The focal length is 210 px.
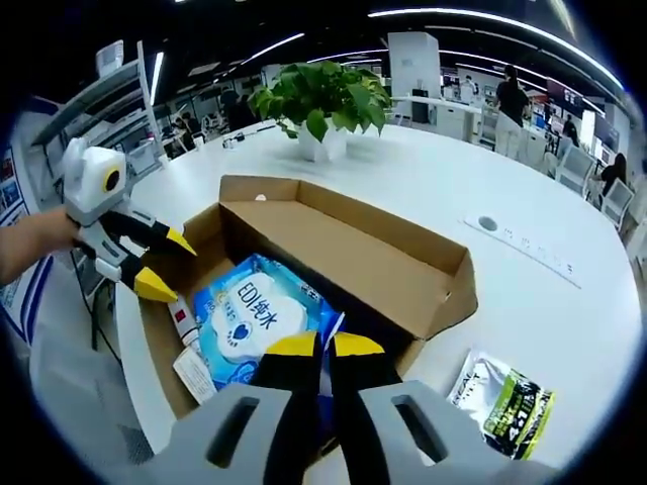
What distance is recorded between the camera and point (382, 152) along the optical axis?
59.4 centimetres

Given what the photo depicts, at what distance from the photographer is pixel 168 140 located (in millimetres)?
3700

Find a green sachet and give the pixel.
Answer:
(505, 404)

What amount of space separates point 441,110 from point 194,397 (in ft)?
10.60

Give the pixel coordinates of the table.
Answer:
(566, 303)

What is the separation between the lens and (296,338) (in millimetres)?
96

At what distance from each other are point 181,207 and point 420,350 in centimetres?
62.2

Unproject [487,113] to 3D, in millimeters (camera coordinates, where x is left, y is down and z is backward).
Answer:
(-2008, -1542, -1691)

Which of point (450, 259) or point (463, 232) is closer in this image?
point (450, 259)

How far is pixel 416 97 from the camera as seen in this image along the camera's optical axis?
8.972 feet

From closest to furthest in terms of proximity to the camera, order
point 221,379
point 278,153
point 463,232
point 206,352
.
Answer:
point 221,379 < point 206,352 < point 463,232 < point 278,153

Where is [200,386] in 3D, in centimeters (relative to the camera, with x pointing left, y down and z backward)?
(9.5, 11.4, -11.3)

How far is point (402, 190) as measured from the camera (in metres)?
0.41

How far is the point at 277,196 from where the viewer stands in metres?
0.35

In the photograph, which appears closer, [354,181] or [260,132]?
[354,181]

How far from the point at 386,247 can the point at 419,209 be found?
0.466 ft

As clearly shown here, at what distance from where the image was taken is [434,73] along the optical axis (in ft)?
10.86

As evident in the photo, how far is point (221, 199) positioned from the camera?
276 millimetres

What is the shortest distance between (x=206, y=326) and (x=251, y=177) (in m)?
0.22
